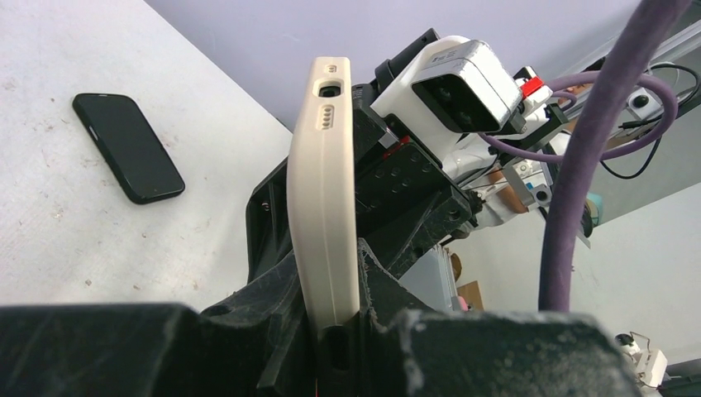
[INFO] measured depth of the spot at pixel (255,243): 21.2 cm
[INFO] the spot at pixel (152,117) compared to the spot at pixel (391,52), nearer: the spot at pixel (152,117)
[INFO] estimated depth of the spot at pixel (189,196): 48.0 cm
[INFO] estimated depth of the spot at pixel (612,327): 202.2 cm
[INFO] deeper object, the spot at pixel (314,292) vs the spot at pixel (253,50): the spot at pixel (253,50)
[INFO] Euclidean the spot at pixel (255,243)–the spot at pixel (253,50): 60.7 cm
